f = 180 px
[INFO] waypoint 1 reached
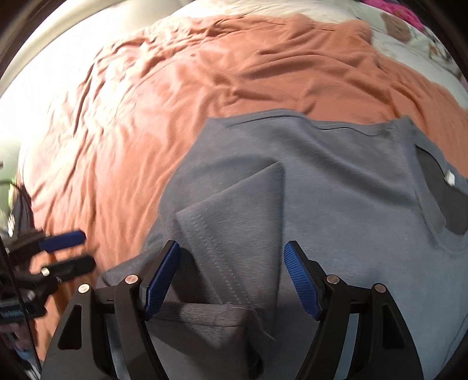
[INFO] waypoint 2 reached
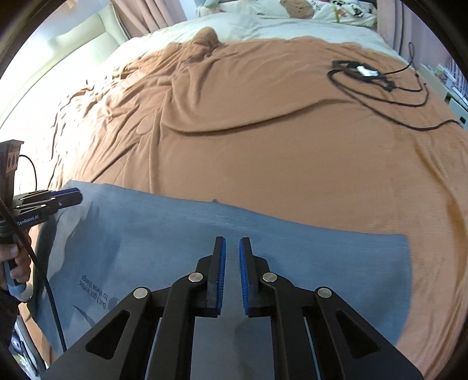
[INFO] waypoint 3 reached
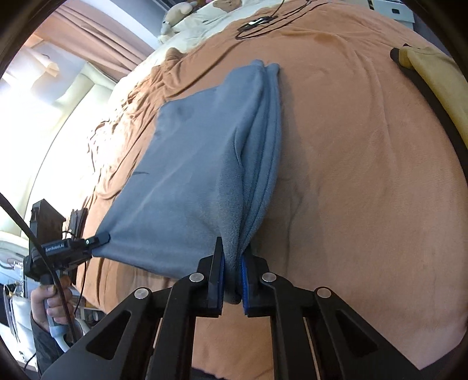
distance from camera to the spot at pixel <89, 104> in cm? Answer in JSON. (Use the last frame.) {"result_cm": 116.9}
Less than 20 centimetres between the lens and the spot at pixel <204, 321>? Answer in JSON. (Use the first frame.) {"result": true}
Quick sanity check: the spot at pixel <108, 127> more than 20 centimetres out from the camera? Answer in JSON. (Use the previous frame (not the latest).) {"result": true}
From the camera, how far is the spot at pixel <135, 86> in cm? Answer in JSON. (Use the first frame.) {"result_cm": 33.5}
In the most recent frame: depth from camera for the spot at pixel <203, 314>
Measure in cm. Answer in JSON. {"result_cm": 7.0}
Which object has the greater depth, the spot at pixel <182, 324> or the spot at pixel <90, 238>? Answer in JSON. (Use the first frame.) {"result": "spot at pixel <90, 238>"}
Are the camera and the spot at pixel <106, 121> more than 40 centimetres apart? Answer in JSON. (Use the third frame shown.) {"result": true}
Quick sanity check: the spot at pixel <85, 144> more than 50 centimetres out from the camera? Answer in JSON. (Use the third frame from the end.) {"result": false}
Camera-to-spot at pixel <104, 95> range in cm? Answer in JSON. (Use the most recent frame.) {"result_cm": 128.6}
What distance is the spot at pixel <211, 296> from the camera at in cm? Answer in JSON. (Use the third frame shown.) {"result_cm": 7.5}
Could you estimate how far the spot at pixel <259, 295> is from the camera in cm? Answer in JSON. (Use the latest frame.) {"result_cm": 7.7}
